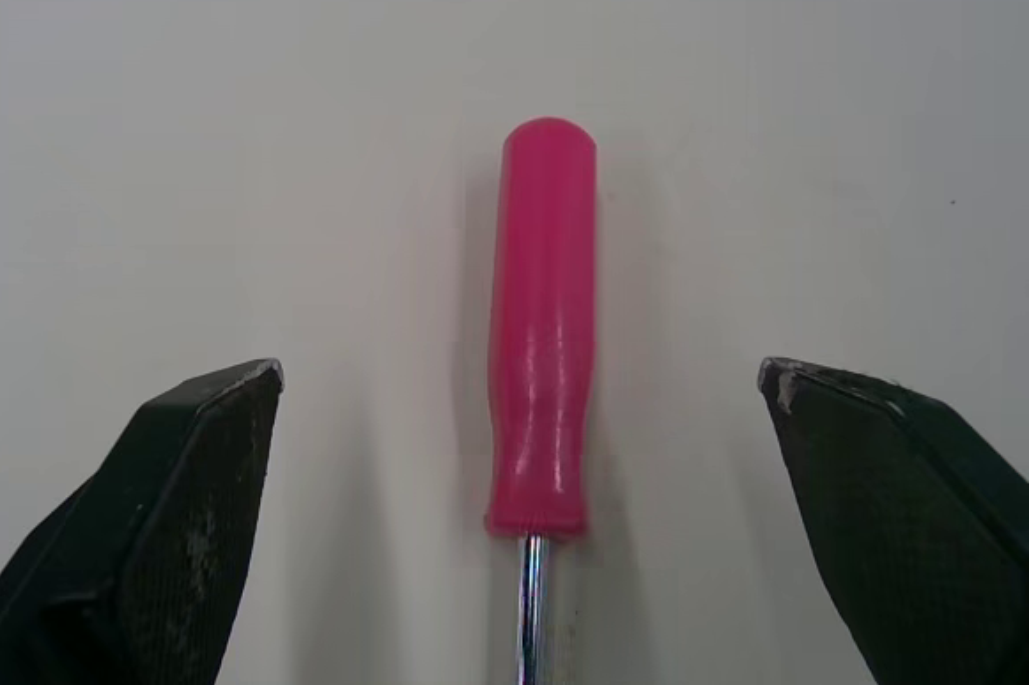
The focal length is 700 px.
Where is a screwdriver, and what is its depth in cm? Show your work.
Position in the image: (542, 317)
Edges: (493, 427), (583, 429)
Apparent size = √((583 − 493)² + (429 − 427)²) = 90 px
Actual size ≈ 1.7 cm
Distance from the camera = focal length × actual size / apparent size = 700 × 1.7 / 90 = 13.2 cm
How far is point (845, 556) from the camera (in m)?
0.081
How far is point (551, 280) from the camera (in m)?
0.134
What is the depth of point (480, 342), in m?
0.147
